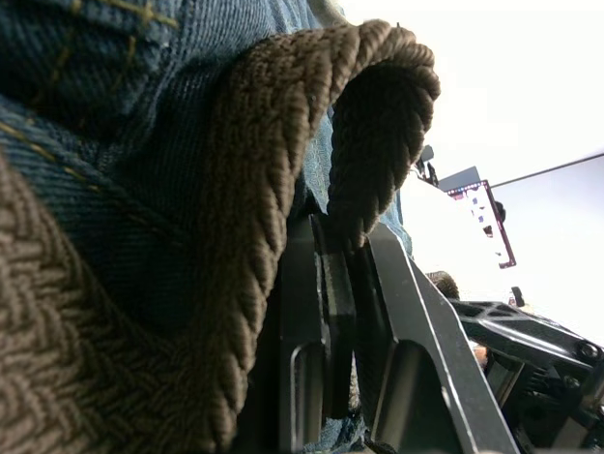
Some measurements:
How far off is point (x=375, y=371) from point (x=333, y=253), in cm? Digits only.

2.2

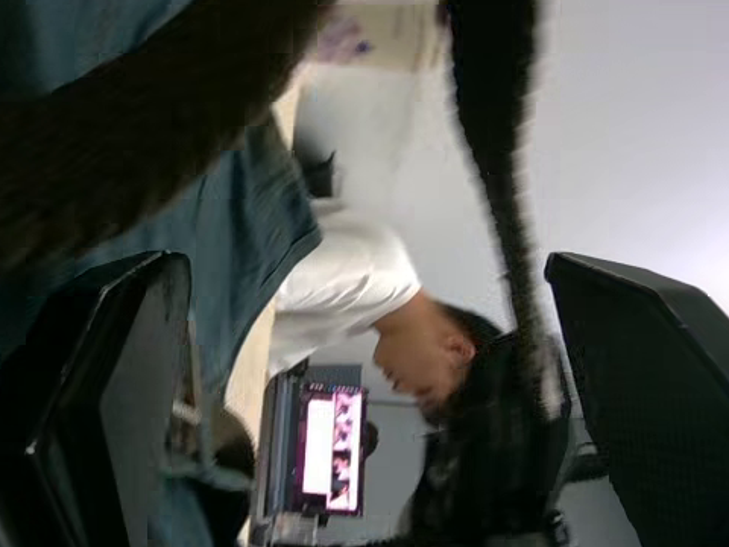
How far off is point (x=186, y=309) from point (x=161, y=395), in cm? Digits only.

1.7

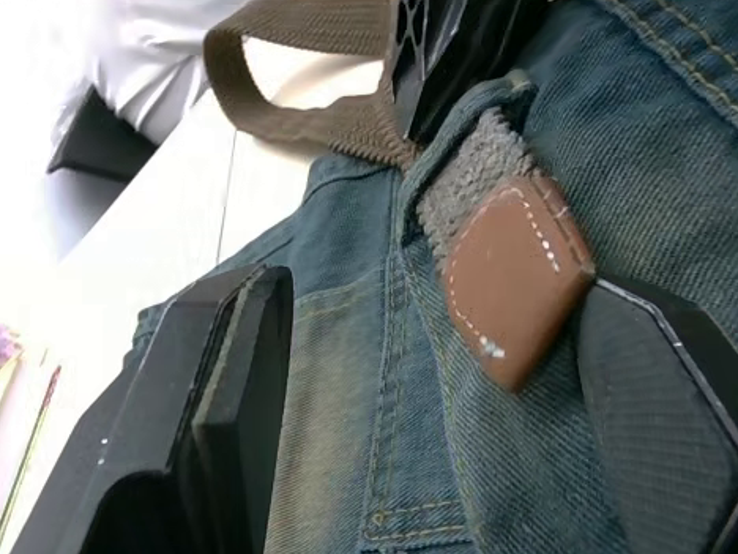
How far off is point (x=604, y=262) from point (x=297, y=474), in cm? Digits only.

10.8

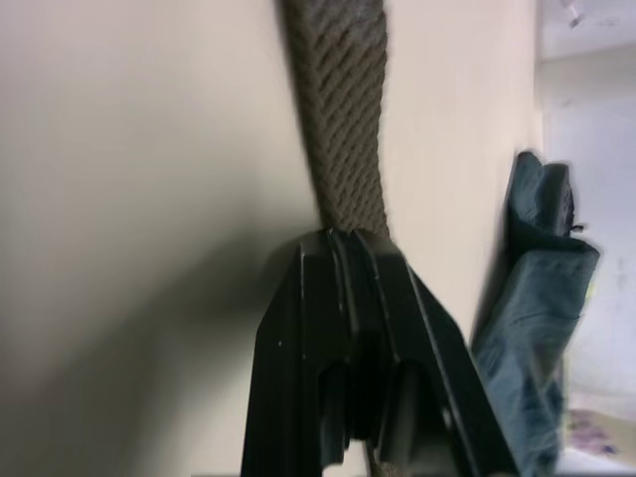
How far off is point (x=158, y=182) from point (x=117, y=301), in cm? Digits only.

2.1

